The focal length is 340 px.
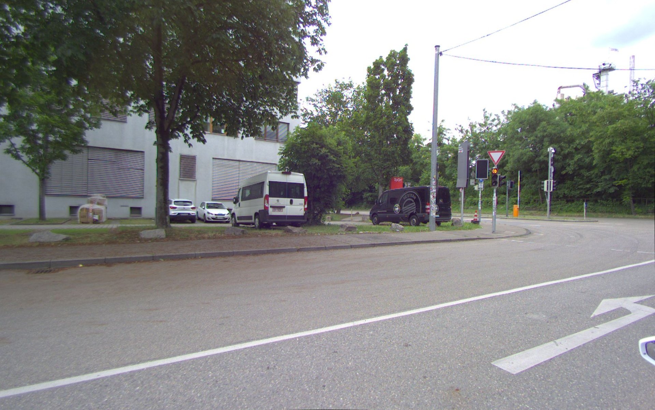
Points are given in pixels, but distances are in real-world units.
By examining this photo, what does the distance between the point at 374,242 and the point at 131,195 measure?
21192 mm

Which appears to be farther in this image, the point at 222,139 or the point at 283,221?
the point at 222,139

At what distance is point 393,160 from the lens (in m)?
27.8

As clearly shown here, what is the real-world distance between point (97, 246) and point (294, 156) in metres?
10.6

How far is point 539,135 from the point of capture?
37593mm

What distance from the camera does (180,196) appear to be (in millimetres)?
27159

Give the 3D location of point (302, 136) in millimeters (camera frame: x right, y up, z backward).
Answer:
(-1434, 3509, -17261)

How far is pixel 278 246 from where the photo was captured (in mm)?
10207

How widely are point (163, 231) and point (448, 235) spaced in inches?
433

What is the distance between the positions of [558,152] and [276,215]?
1639 inches

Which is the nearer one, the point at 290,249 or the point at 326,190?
the point at 290,249

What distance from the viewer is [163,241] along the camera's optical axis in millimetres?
10336

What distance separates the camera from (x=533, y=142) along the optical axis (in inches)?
1511

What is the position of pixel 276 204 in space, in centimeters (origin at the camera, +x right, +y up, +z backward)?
(-229, 10, -1426)

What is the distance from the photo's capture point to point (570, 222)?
22.9 meters

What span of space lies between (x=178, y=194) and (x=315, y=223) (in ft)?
48.2

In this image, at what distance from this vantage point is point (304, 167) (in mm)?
17896

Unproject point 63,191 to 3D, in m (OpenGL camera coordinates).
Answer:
(-18.41, 1.03, -23.21)

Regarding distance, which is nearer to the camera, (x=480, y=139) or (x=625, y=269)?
(x=625, y=269)

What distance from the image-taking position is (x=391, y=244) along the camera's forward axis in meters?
11.9

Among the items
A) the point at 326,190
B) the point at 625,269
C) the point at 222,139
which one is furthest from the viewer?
the point at 222,139

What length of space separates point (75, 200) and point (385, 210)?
842 inches

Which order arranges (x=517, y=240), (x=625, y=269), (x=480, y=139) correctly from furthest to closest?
(x=480, y=139) > (x=517, y=240) > (x=625, y=269)
